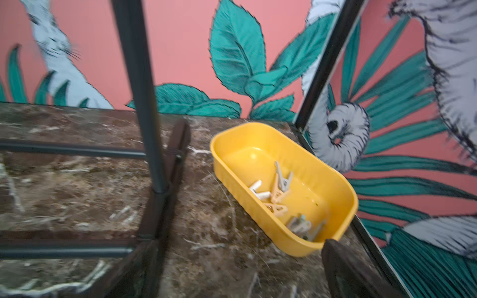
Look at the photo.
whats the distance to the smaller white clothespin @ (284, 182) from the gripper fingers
Close to 0.258 meters.
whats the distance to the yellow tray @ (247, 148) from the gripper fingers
Close to 0.308 meters.
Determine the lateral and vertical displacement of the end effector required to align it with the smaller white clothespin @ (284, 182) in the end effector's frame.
It's 0.093 meters to the right and 0.111 meters down.
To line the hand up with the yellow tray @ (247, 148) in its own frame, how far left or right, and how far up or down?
The alignment correction needed for the yellow tray @ (247, 148) in the gripper's frame is 0.024 meters to the right and 0.080 meters down.
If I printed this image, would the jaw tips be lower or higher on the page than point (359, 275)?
The jaw tips are higher in the image.
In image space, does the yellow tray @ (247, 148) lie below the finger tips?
No.
